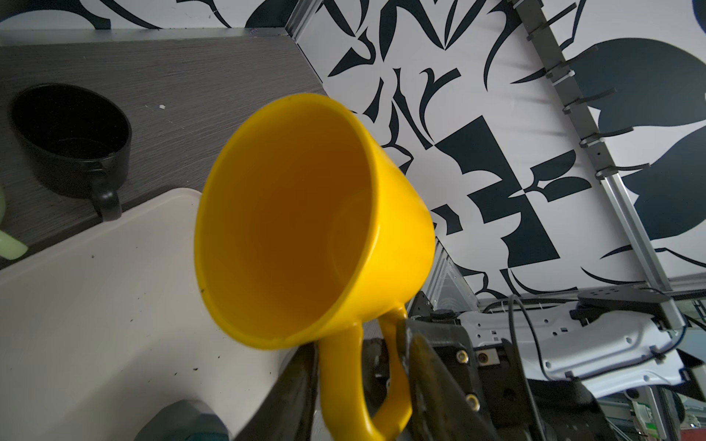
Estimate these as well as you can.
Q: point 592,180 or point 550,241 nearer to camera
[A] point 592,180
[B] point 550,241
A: [A] point 592,180
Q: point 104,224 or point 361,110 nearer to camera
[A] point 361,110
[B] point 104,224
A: [B] point 104,224
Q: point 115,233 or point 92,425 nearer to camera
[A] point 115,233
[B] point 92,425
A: [B] point 92,425
